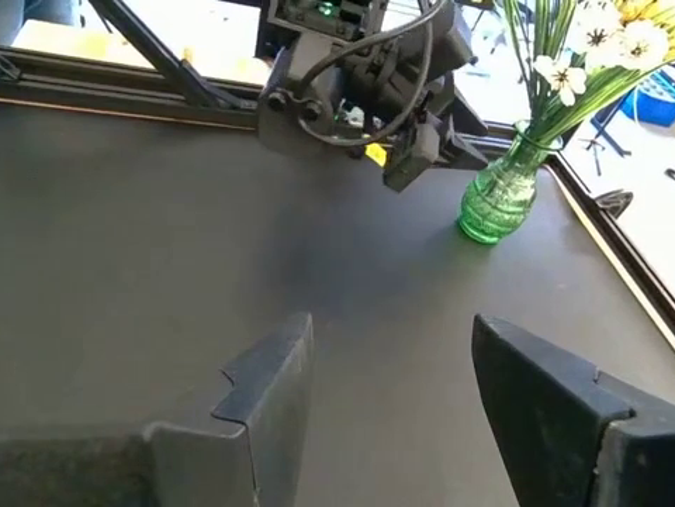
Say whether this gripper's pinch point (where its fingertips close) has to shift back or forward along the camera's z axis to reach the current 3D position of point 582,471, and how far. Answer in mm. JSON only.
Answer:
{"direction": "back", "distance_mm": 45}

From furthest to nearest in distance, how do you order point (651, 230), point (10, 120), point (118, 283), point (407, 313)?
point (651, 230) → point (10, 120) → point (407, 313) → point (118, 283)

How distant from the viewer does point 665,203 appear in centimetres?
262.9

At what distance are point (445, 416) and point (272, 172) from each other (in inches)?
12.42

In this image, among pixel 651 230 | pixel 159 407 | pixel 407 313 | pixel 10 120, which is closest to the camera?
pixel 159 407

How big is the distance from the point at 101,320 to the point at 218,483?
13.59 inches

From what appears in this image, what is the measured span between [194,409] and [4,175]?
18.46 inches

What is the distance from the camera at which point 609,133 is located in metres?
3.12

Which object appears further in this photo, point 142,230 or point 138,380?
point 142,230

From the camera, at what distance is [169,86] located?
55.6 cm

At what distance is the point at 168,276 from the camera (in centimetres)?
39.3

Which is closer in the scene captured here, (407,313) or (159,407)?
(159,407)

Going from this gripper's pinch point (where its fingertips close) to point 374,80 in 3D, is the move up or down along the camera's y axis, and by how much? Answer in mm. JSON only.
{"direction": "up", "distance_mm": 153}

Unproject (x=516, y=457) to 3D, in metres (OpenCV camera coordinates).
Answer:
(0.033, 0.038, 0.083)

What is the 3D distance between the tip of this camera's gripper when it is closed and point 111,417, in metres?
0.27

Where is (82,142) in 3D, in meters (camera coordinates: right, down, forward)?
(-0.262, -0.113, 0.481)

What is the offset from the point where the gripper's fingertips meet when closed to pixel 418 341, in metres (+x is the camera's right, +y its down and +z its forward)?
(0.056, 0.060, 0.298)

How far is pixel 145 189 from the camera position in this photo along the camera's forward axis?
0.46m

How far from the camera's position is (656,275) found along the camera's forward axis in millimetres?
531

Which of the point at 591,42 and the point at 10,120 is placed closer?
the point at 591,42

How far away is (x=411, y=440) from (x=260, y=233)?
23.4 cm

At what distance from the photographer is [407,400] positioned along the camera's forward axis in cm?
36.3

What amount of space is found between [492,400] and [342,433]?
0.864ft

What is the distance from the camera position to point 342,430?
1.101ft

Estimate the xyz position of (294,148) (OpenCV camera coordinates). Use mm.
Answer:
(-30, -75, 330)

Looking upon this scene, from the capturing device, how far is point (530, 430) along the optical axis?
0.254 ft

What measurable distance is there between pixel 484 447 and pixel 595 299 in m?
0.25
